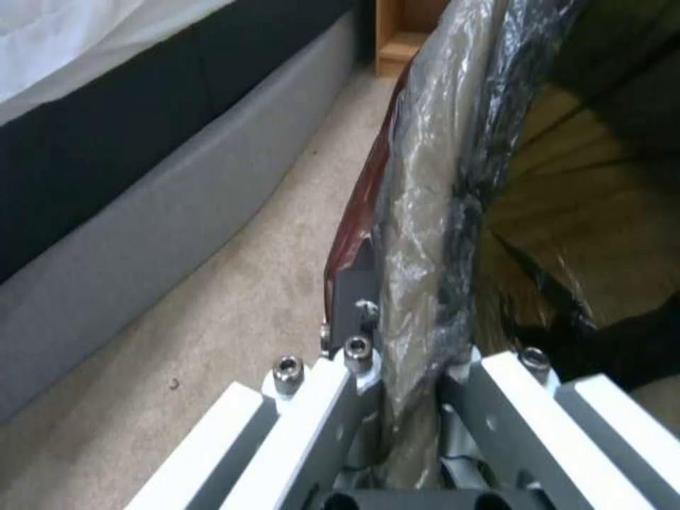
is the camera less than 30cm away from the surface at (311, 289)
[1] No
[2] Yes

[1] No

